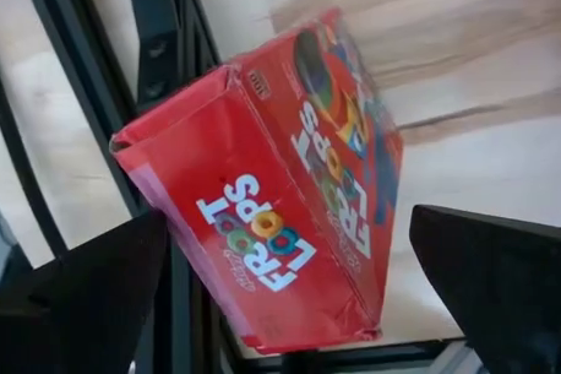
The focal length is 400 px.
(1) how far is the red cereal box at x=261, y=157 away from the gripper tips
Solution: approximately 1.0 in
